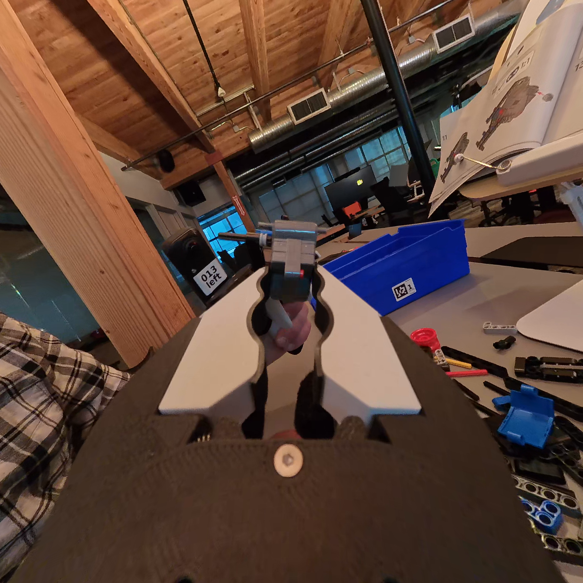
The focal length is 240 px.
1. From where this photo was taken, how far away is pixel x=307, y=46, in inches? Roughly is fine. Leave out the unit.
150
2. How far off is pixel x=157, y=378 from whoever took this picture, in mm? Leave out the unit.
70
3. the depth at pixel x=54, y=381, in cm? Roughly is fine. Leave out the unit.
31
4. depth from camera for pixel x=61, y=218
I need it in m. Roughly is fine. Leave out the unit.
0.60
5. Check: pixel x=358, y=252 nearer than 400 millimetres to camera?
No.
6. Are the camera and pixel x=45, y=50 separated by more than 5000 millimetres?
No.
